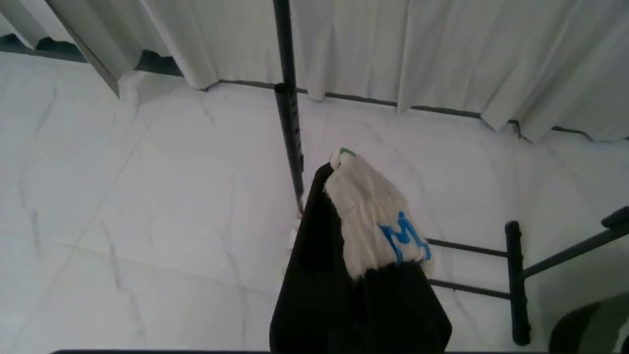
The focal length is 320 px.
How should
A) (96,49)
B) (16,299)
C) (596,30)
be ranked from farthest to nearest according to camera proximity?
(96,49) > (16,299) > (596,30)

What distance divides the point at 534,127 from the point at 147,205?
158.7 cm

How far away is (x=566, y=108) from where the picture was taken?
114.2cm

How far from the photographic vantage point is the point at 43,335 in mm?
1032

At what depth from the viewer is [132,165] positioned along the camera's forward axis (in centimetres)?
135.6

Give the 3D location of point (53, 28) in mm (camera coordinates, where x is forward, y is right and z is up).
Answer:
(1606, -1317, 769)

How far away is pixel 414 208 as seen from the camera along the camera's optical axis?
4.002ft

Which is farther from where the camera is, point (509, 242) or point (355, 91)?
point (355, 91)

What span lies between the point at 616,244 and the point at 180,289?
60.70 inches

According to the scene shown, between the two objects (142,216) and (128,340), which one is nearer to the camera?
(128,340)

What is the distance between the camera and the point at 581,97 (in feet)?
3.734

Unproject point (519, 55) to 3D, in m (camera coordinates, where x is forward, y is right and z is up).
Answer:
(1.149, 0.756, 0.450)

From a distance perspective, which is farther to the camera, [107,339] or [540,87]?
[540,87]

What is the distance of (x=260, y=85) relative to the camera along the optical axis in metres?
1.547

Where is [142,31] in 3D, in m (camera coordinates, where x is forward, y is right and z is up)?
(1.493, -0.800, 0.695)

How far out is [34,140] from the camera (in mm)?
1441

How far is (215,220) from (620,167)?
1632mm

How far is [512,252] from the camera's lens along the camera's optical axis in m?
1.097

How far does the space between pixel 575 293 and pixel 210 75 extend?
168.3cm

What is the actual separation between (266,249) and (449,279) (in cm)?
64.5

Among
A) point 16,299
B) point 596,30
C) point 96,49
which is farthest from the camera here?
point 96,49

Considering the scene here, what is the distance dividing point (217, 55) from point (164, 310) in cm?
107.6

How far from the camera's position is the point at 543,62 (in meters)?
1.092
